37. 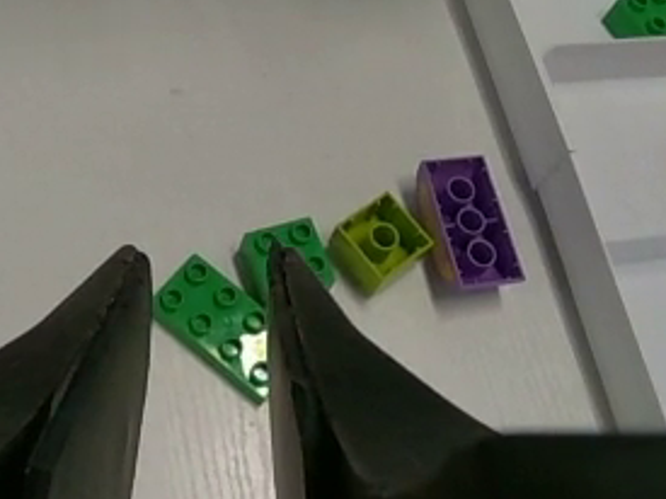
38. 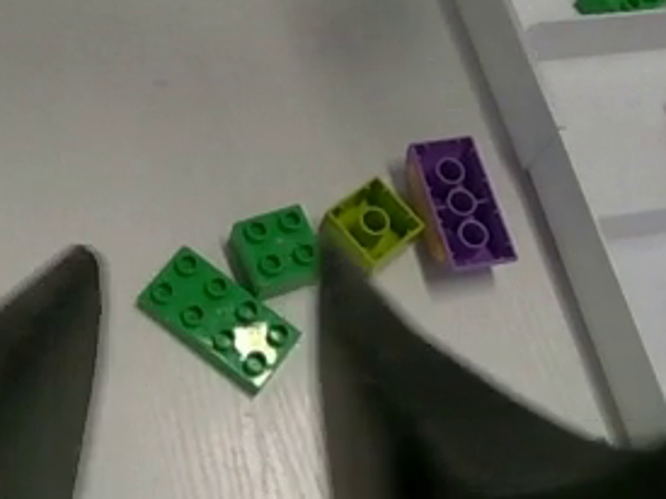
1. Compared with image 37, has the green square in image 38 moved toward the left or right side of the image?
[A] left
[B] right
[A] left
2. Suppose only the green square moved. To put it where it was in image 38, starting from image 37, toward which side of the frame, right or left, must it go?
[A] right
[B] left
[B] left
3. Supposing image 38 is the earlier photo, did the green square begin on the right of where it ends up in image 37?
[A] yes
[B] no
[B] no
